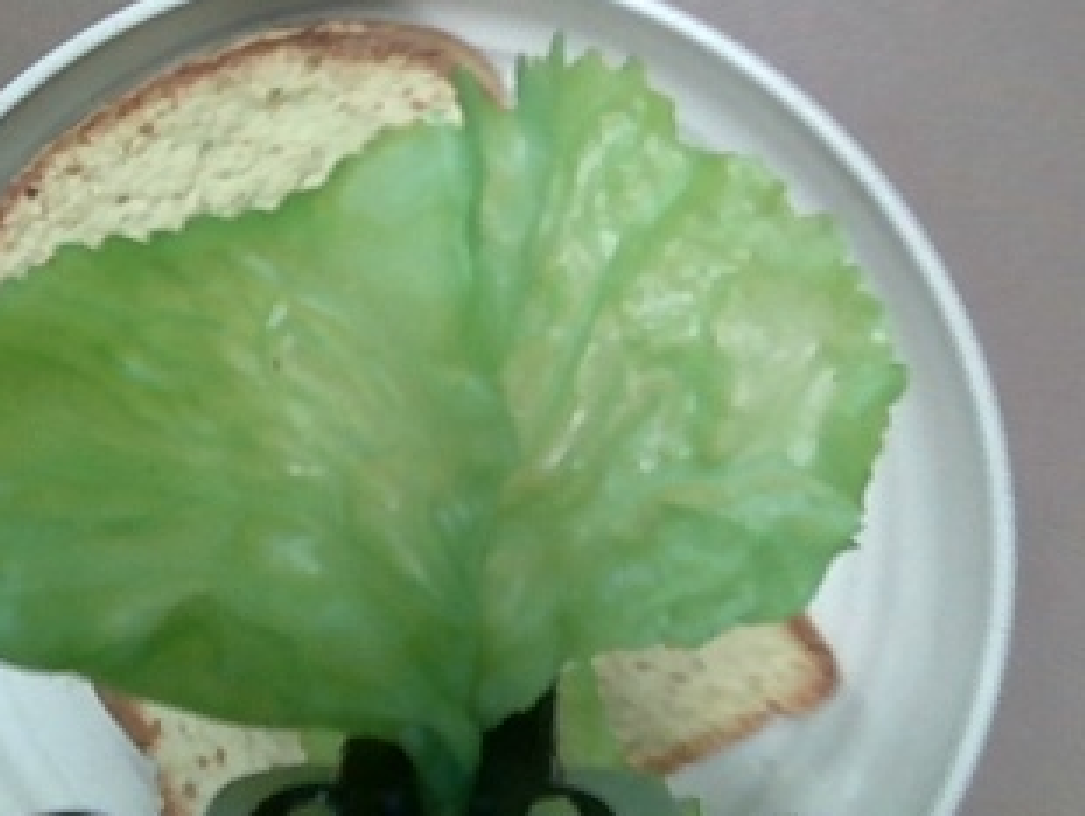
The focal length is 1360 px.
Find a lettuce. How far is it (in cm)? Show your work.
Position in the image: (418, 436)
Edge pixels: (258, 215), (484, 731)
Size in pixels = sqrt((484 - 258)^2 + (731 - 215)^2) = 563 px
True size ≈ 5.4 cm
Distance from the camera = focal length * true size / size in pixels = 1360 * 5.4 / 563 = 13.0 cm
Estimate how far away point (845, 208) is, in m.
0.23
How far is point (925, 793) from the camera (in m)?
0.23
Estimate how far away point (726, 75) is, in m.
0.23
